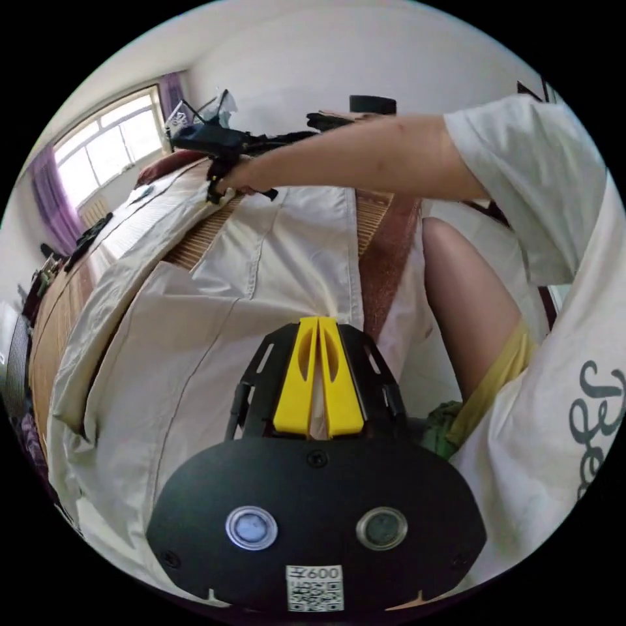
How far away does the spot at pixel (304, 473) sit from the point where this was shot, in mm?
The depth is 42 millimeters.
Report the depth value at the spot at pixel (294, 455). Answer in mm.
Close to 47 millimeters.
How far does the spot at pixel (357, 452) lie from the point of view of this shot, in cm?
I'd estimate 4.7 centimeters.
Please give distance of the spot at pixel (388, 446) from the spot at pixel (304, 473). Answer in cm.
Straight line: 2.8 centimeters.
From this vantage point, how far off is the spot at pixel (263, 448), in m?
Roughly 0.048 meters from the viewpoint.
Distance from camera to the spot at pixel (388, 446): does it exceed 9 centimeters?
No
